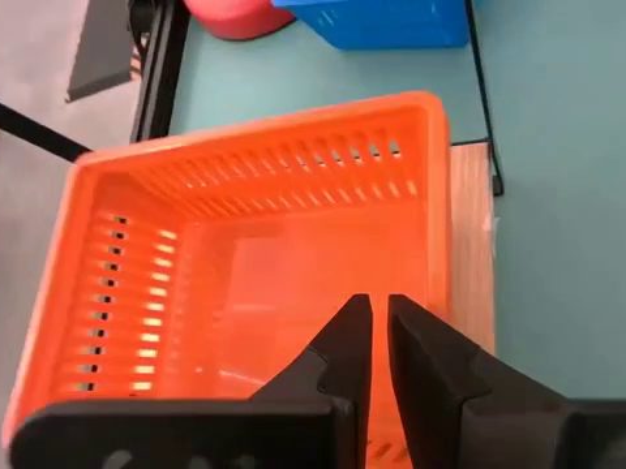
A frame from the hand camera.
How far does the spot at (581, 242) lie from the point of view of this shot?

Its depth is about 181 mm.

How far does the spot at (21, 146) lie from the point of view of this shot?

Its depth is about 2149 mm.

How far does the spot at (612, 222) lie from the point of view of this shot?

Its depth is about 178 mm.

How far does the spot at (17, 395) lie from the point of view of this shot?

Its depth is about 156 mm.

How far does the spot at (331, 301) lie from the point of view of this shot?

Its depth is about 175 mm.

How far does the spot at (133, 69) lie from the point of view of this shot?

Its depth is about 1884 mm.

